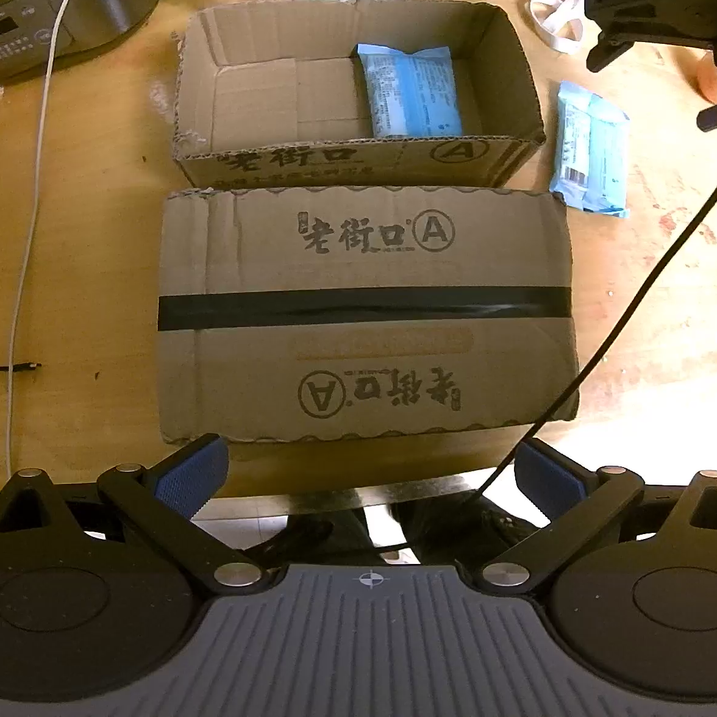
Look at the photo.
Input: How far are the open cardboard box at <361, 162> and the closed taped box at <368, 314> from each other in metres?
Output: 0.106 m
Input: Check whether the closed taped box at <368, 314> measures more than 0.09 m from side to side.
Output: yes
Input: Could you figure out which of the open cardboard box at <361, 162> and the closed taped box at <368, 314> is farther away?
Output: the open cardboard box
